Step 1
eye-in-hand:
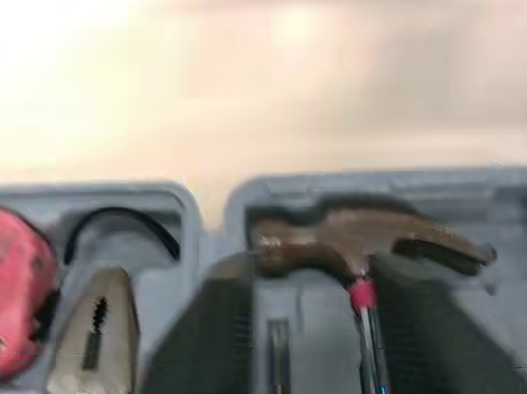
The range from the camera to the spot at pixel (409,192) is 15.1 cm.
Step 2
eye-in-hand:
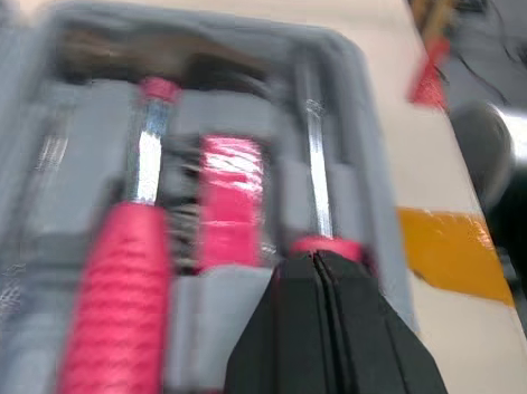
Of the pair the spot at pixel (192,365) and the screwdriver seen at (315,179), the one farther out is the screwdriver seen at (315,179).
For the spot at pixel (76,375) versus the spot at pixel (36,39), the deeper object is the spot at pixel (36,39).
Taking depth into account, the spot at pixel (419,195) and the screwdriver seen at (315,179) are 3.8 cm apart.
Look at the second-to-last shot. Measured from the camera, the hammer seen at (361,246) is 14.1 cm away.
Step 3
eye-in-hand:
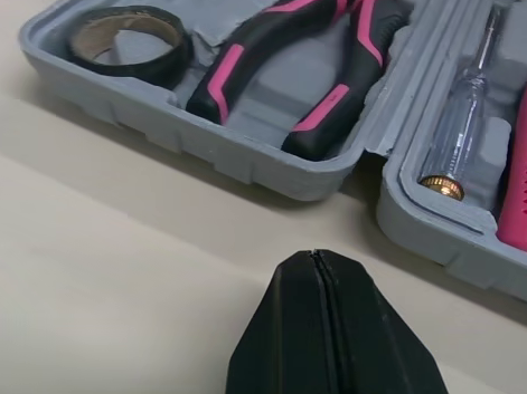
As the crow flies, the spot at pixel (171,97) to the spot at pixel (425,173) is 8.0 cm.
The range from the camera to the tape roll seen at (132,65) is 14.6 cm.
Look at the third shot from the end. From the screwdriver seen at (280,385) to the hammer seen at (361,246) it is 5.0 cm.
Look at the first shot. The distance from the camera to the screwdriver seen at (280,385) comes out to 12.4 cm.
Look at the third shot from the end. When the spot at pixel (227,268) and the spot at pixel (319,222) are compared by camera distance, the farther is the spot at pixel (319,222).
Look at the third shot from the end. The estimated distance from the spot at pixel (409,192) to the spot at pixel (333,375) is 6.7 cm.
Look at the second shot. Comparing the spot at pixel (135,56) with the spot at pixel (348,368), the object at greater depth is the spot at pixel (135,56).
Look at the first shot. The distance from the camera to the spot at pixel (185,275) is 14.2 cm.
